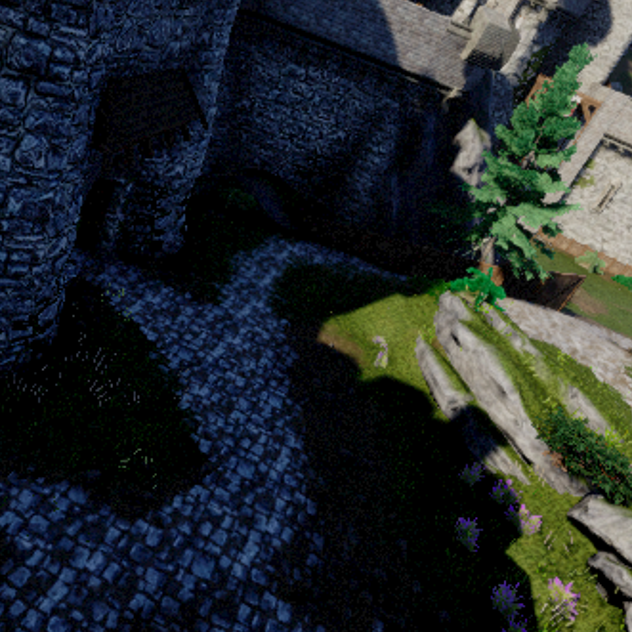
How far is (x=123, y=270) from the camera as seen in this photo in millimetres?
18789

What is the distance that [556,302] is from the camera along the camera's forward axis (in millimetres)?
31735

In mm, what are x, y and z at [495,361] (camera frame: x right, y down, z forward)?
(4956, 1129, 18904)

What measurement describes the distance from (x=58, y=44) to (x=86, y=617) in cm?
984

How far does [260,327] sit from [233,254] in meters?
4.58

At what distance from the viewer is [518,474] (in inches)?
705

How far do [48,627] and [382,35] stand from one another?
24.2 meters

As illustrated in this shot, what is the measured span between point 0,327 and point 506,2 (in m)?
42.0

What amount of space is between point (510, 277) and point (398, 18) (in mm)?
12173

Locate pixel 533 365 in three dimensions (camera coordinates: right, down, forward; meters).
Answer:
(6.37, 1.29, 20.14)

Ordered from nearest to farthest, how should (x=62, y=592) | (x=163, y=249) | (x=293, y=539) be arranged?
1. (x=62, y=592)
2. (x=293, y=539)
3. (x=163, y=249)

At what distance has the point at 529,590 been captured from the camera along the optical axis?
611 inches

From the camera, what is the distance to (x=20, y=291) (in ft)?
40.1

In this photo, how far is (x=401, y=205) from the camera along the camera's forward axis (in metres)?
29.8

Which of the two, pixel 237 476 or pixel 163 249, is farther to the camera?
pixel 163 249

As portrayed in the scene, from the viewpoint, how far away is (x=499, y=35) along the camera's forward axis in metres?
26.5

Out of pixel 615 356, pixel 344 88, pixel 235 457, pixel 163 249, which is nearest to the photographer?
pixel 235 457

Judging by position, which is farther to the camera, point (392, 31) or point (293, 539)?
point (392, 31)

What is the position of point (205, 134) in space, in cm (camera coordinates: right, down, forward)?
(-375, -613, 1948)

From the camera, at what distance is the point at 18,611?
989 centimetres

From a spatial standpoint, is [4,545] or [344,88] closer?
[4,545]

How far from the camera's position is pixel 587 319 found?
34.8 m

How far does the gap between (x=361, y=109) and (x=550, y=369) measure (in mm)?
14392
